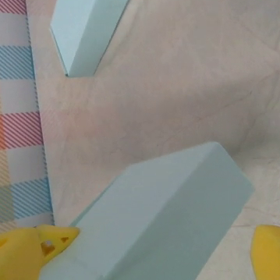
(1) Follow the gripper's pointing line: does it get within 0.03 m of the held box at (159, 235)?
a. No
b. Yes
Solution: a. No
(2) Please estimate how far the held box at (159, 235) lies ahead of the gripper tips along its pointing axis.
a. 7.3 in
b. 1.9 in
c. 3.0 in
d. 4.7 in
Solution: b. 1.9 in
